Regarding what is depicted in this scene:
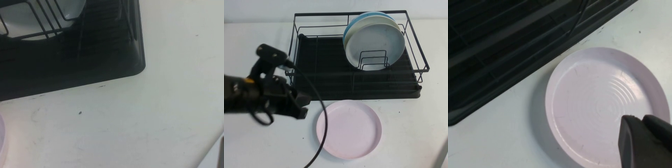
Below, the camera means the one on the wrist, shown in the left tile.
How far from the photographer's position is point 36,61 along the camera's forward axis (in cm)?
42.8

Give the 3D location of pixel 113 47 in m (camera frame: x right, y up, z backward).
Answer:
(0.002, 0.049, -0.410)

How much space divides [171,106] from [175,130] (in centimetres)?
3.5

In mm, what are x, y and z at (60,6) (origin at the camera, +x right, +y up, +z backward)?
(-74, 112, -458)

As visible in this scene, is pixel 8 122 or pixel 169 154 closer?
pixel 169 154

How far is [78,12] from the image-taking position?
0.475m

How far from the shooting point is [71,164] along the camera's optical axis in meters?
0.304

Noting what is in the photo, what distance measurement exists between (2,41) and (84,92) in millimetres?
172

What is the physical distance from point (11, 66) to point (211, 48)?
0.268 m

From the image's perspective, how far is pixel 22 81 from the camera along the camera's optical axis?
40.7 cm

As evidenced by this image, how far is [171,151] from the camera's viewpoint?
283mm

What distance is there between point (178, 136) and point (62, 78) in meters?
0.174

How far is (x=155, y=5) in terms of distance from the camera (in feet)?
1.654

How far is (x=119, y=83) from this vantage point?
1.254 feet

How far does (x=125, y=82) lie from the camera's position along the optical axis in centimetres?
38.0

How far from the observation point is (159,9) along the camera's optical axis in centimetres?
49.2

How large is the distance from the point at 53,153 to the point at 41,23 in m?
0.210

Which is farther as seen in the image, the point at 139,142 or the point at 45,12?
the point at 45,12

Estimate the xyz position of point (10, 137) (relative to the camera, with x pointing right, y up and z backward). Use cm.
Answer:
(-11.8, -6.2, -36.1)

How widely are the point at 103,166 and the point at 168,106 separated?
9.7cm
